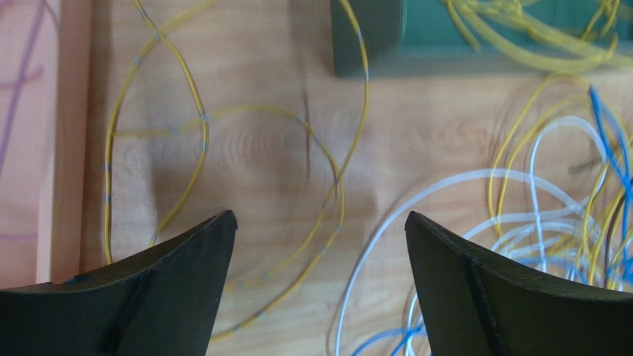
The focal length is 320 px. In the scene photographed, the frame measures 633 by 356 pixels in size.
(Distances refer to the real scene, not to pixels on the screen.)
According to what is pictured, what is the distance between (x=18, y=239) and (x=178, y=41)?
10.6 centimetres

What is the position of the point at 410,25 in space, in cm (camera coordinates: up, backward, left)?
(8.1, -16.6, -4.6)

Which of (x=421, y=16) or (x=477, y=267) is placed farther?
(x=421, y=16)

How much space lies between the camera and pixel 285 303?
0.543 ft

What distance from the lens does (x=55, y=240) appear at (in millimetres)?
111

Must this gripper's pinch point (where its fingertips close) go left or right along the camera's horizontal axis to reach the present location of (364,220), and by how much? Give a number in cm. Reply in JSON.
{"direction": "right", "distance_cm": 2.4}

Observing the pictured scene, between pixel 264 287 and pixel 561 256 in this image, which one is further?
pixel 561 256

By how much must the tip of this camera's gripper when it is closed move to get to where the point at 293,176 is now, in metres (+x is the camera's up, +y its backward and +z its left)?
(0.021, -0.011, 0.013)

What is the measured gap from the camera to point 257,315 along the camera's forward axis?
0.16 meters

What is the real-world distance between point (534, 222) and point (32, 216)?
0.26 meters

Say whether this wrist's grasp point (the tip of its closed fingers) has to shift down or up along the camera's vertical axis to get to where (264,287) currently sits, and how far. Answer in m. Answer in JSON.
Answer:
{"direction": "down", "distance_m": 0.035}

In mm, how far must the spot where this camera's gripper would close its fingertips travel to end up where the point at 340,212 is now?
22

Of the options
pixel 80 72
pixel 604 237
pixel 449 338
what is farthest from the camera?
pixel 604 237

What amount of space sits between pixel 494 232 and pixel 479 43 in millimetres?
110

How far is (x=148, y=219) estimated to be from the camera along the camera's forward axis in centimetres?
14.5

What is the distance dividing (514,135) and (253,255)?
0.17 m

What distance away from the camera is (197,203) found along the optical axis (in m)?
0.15

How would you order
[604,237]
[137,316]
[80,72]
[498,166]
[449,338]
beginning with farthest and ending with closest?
[604,237]
[498,166]
[80,72]
[449,338]
[137,316]

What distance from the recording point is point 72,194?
0.12 m

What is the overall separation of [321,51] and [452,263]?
114 mm

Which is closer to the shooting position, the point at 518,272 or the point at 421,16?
the point at 518,272

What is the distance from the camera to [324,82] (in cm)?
15.9

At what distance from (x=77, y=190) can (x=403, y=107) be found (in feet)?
0.51

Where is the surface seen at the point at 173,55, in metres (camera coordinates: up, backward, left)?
(0.055, -0.140, 0.065)

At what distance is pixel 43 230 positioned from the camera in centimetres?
10.8

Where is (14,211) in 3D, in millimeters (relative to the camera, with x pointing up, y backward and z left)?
(-13, -129, 124)

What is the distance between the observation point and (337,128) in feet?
0.54
